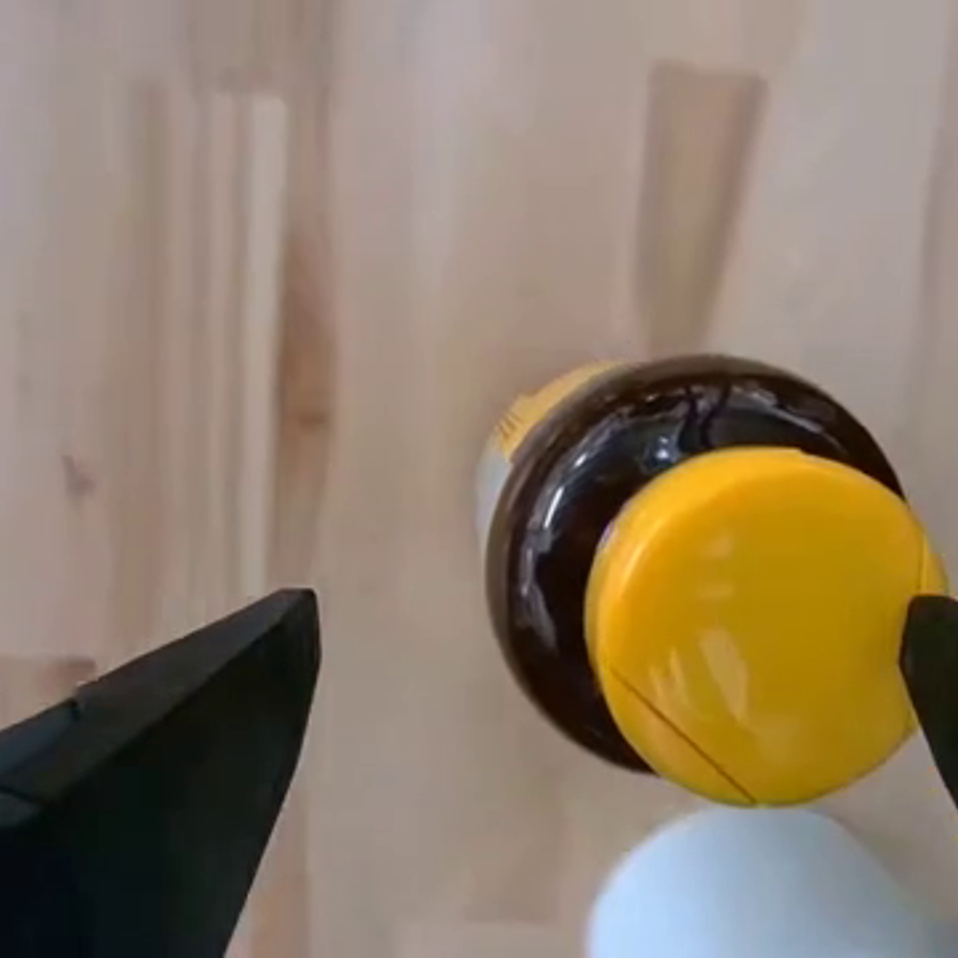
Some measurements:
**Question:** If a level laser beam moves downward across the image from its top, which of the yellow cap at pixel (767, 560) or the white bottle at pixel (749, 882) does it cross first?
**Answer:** the yellow cap

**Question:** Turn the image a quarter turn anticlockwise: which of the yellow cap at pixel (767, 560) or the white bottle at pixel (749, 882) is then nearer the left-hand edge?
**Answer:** the yellow cap

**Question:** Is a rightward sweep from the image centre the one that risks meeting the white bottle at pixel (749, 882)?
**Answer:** yes

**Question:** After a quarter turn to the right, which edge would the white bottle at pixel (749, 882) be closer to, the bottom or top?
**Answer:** bottom

